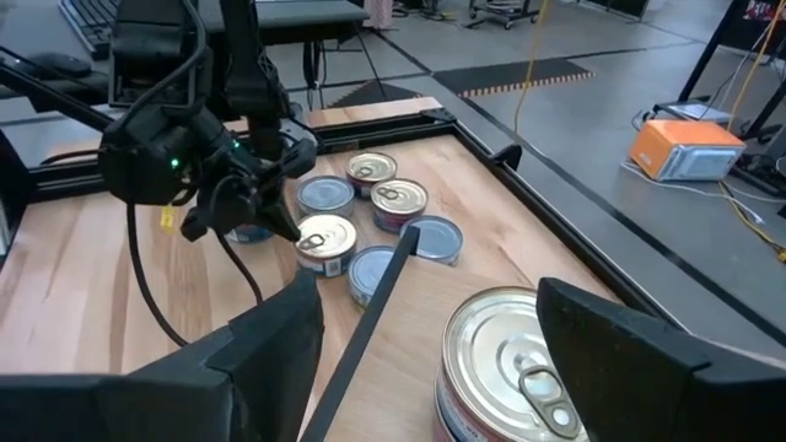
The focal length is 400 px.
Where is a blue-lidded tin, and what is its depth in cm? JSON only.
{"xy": [370, 263], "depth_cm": 49.6}
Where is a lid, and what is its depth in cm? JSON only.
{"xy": [328, 233], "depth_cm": 52.0}
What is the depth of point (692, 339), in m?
0.069
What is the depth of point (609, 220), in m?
2.056
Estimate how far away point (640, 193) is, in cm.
225.9
